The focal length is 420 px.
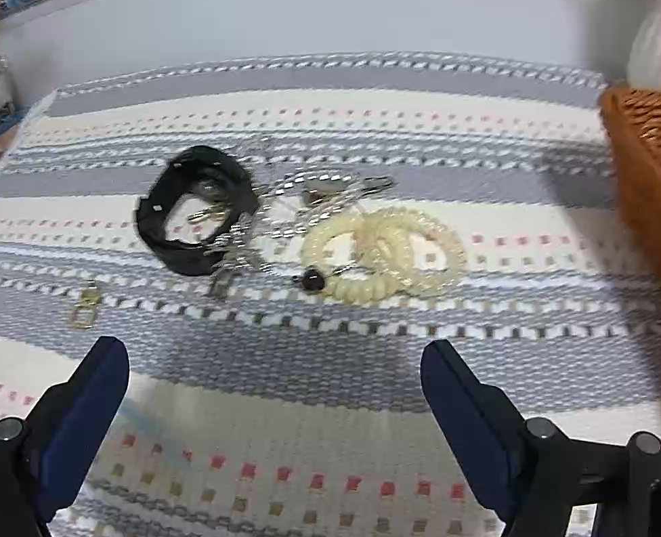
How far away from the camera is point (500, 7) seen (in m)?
0.293

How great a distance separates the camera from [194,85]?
1.105 feet

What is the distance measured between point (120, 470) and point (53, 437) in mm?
96

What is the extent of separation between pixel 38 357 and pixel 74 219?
11.1cm

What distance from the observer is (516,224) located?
215 mm

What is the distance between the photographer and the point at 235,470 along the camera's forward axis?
142 mm

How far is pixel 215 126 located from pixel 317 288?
0.607ft

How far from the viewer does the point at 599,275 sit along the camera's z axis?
18.6 cm

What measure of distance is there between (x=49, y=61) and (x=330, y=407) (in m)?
0.490

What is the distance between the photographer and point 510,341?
17.0cm

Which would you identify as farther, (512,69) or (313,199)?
(512,69)

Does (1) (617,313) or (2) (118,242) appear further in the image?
(2) (118,242)

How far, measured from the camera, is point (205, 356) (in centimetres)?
17.6

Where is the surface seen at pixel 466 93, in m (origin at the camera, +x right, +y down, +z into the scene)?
(0.114, -0.137, 0.302)

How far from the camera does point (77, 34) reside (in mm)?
339

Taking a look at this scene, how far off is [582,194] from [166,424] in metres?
0.263

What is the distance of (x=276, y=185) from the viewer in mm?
251

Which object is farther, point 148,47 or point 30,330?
point 148,47

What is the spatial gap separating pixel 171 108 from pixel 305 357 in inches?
10.30

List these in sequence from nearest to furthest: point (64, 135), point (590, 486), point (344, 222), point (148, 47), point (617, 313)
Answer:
point (590, 486) → point (617, 313) → point (344, 222) → point (64, 135) → point (148, 47)

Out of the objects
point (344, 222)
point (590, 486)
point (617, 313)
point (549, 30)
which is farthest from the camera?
point (549, 30)

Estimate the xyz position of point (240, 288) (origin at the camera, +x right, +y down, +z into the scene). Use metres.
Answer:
(-0.044, 0.010, 0.200)

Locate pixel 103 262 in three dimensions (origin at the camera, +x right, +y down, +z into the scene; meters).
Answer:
(-0.131, -0.002, 0.217)
